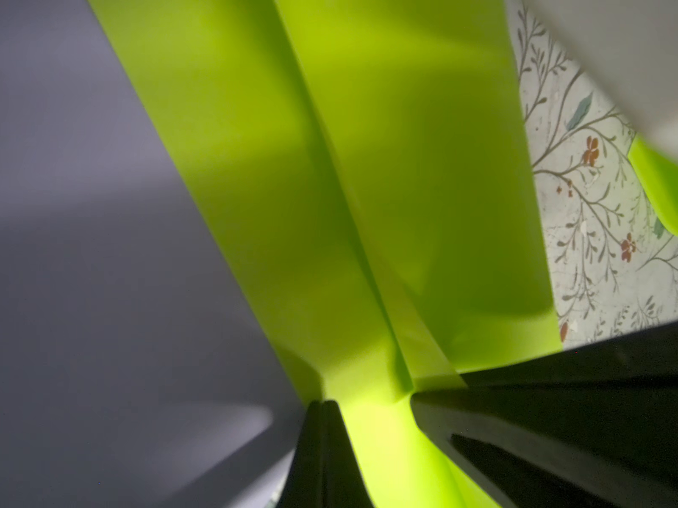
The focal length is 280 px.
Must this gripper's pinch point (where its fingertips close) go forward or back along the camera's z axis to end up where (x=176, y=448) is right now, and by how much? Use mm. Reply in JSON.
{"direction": "back", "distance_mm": 18}

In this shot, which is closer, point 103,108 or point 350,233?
point 103,108

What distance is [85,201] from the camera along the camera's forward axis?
0.062 meters

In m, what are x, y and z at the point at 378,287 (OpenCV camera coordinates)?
(0.014, 0.011, 0.103)

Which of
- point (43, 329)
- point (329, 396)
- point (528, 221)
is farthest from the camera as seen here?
point (528, 221)

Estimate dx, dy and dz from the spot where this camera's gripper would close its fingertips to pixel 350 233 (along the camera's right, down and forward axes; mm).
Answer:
(10, -57, 1)

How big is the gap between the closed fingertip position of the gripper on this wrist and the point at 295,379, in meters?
0.017

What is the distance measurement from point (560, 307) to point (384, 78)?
0.154 metres

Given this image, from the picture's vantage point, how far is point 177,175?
0.229ft

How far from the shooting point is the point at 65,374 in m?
0.064

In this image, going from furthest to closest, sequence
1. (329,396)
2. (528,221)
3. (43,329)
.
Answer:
(528,221) → (329,396) → (43,329)

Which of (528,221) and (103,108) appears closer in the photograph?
(103,108)

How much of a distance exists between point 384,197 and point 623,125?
18.0 cm

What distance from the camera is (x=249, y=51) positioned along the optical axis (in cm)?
7.4

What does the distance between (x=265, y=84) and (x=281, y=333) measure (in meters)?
0.067

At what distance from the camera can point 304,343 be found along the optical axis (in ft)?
0.292

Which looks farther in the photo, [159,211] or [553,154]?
[553,154]

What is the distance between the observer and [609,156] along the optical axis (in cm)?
17.6

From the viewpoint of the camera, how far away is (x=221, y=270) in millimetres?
77

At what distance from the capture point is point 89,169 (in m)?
0.062

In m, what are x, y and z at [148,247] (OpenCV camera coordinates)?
(-0.048, -0.002, 0.069)

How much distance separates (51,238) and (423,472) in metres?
0.144

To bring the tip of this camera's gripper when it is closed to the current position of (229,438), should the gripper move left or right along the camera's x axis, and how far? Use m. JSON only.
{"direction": "left", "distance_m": 0.027}

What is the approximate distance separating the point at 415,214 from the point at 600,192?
0.141 metres

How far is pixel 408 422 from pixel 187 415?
3.09 inches

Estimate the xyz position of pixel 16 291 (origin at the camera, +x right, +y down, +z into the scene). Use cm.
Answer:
(-7.1, 0.8, 5.8)

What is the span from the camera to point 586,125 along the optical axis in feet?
0.531
